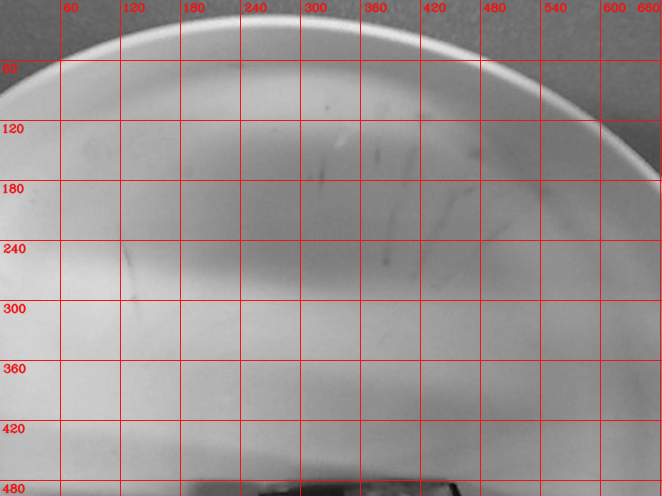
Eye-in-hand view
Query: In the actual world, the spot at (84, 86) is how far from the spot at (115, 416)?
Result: 2.8in
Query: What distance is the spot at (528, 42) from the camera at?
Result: 5.1in
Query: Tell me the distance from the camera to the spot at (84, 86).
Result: 4.9in
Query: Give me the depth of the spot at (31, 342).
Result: 5.9in
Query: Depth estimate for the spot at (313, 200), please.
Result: 5.4in
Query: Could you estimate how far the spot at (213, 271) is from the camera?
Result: 5.6in
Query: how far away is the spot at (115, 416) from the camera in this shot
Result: 6.0in
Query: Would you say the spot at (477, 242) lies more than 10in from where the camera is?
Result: Nope
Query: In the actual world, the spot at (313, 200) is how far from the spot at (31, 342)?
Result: 2.7in
